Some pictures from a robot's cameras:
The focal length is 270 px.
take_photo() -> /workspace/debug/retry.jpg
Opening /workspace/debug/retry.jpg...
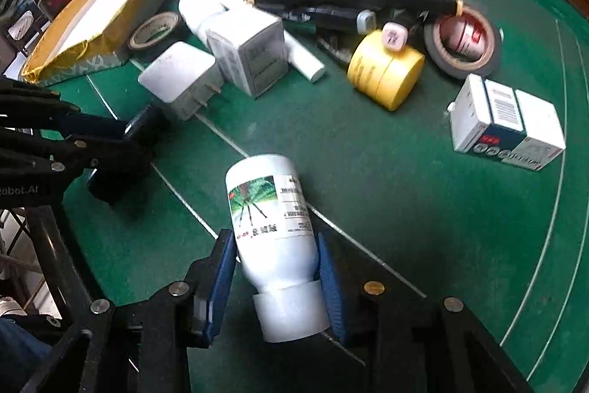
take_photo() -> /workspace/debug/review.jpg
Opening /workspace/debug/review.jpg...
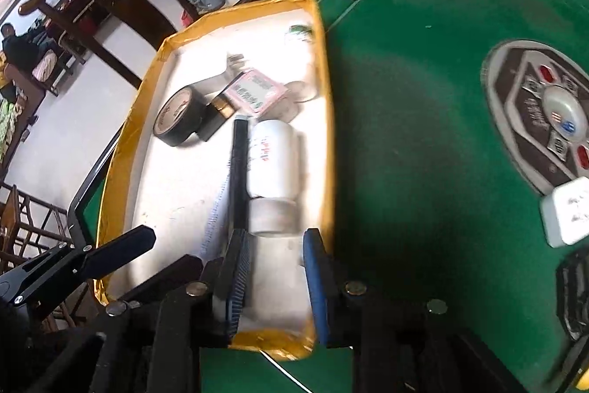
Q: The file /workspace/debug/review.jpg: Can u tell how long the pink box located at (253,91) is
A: Around 5.7 centimeters.
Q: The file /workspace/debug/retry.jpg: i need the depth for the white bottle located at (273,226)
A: Around 10.2 centimeters.
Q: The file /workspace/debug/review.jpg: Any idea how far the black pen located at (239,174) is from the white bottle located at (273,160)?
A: Around 2.9 centimeters.
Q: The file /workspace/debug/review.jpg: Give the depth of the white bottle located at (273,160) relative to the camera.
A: Around 17.3 centimeters.
